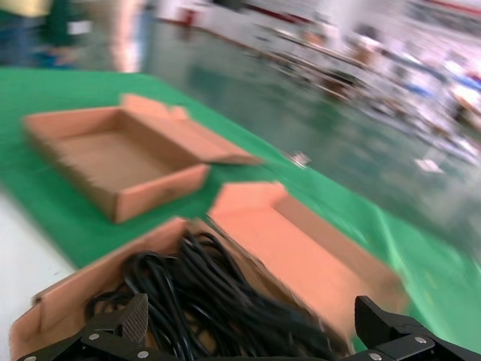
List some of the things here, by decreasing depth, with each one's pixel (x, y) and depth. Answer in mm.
brown cardboard box: [367, 56], 3896 mm
brown cardboard box: [135, 157], 540 mm
brown cardboard box: [288, 253], 417 mm
black cable: [201, 304], 303 mm

